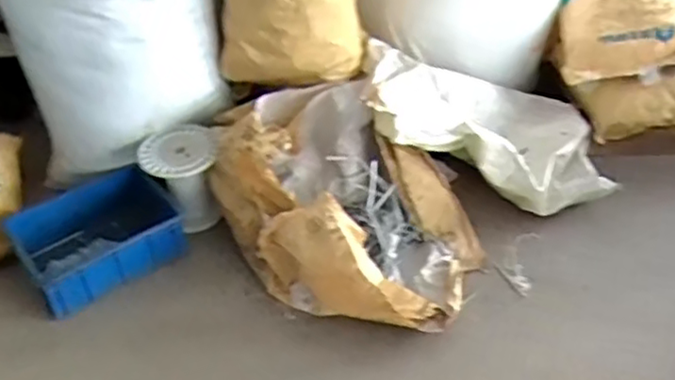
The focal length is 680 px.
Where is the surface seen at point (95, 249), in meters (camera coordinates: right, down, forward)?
(-0.635, 0.156, 1.786)

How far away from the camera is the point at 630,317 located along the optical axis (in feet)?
5.536

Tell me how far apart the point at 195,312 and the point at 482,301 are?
26.66 inches

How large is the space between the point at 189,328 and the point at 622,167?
55.31 inches

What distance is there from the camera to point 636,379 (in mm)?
1558

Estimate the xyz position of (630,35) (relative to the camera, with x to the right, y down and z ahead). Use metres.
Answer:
(0.835, -0.441, 1.951)

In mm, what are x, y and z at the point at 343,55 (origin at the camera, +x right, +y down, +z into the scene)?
(16, -342, 1730)

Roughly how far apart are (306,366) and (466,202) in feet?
2.055

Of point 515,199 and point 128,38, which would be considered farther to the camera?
point 515,199

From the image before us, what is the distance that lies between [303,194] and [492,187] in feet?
1.652

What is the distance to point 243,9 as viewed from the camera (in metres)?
1.692

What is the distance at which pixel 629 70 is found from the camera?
1.995m

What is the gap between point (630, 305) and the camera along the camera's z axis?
68.05 inches

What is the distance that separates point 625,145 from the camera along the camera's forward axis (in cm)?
207.4

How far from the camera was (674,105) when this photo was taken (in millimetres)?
2032

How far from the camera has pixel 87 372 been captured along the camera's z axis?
4.928 feet

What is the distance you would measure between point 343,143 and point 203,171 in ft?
1.187

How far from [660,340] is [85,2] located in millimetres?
1550

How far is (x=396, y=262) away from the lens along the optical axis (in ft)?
5.652

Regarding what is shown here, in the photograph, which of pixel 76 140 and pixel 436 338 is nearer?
pixel 436 338

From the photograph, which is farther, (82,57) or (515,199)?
(515,199)
